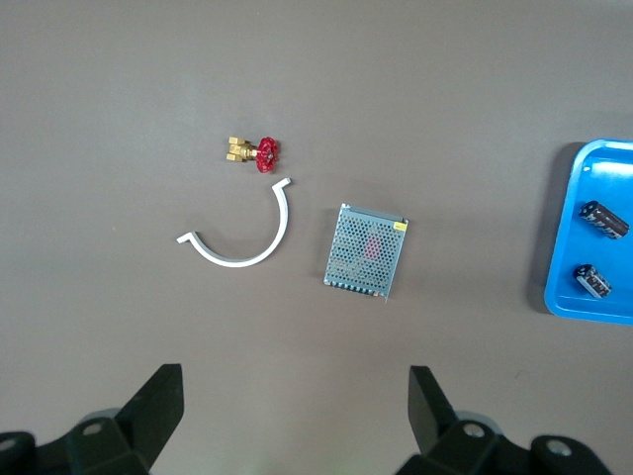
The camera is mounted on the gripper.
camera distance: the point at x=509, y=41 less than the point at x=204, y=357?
Yes
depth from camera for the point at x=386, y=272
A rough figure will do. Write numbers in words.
Fifty-seven centimetres
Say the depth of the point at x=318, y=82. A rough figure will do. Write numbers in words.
Fifty-six centimetres
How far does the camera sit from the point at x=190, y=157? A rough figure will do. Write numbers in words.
Fifty-nine centimetres
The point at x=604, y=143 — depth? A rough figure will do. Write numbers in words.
Fifty-three centimetres
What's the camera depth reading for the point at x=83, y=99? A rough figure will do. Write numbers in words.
Fifty-nine centimetres
